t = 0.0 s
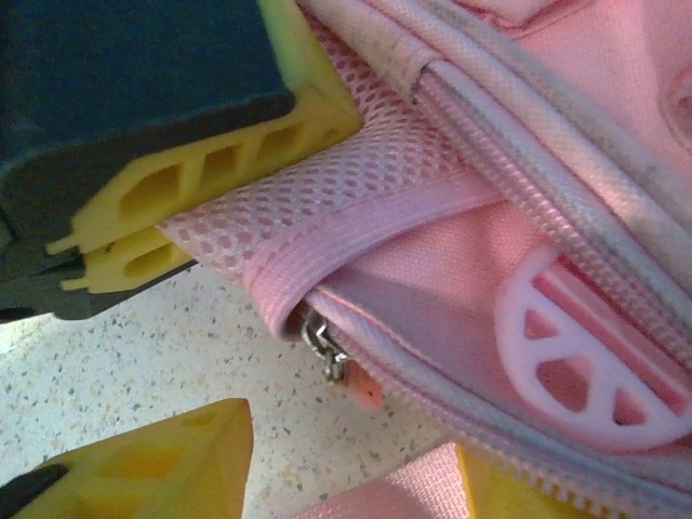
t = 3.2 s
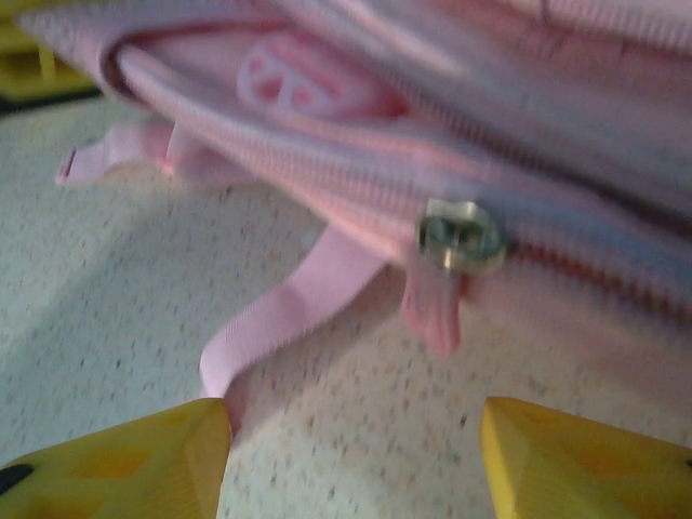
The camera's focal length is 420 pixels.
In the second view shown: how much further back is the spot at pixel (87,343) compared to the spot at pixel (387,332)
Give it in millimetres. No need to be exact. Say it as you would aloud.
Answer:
sixty-six millimetres
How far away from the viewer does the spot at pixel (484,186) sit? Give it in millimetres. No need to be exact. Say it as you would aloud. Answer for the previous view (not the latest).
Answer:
seventy-six millimetres
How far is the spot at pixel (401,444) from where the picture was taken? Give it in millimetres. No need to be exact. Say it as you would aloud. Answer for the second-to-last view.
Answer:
one hundred thirty-two millimetres
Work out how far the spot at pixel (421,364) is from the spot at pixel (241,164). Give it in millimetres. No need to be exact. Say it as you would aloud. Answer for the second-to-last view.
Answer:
forty-two millimetres
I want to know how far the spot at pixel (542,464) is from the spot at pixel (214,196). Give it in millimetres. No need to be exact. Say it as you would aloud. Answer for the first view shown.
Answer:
sixty-six millimetres
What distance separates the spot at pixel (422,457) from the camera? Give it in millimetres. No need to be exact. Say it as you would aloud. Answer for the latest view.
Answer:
one hundred forty-one millimetres
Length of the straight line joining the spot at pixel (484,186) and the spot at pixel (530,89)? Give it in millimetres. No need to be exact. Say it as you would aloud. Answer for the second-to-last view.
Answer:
seventeen millimetres
